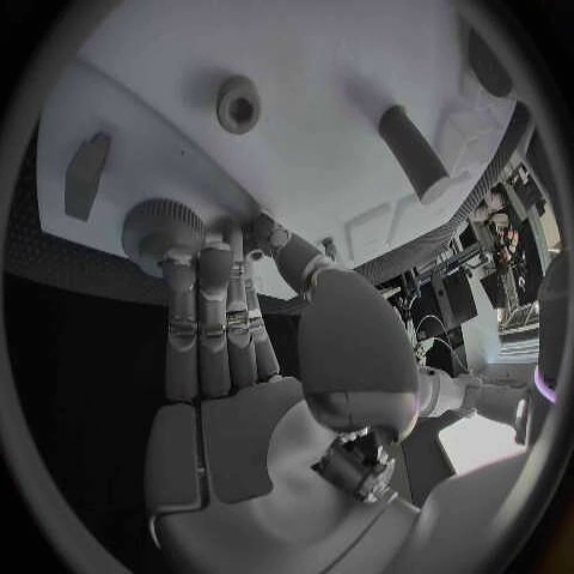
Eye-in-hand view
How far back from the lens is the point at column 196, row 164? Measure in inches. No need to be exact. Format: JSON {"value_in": 3}
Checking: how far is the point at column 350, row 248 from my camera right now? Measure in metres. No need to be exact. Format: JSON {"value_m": 0.20}
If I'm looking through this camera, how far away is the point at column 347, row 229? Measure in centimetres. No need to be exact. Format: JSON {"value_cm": 16}
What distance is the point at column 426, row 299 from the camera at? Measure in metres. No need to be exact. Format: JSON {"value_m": 0.94}
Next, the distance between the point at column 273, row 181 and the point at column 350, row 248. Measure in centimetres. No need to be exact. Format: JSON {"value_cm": 16}
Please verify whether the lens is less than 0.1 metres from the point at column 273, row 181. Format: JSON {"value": true}
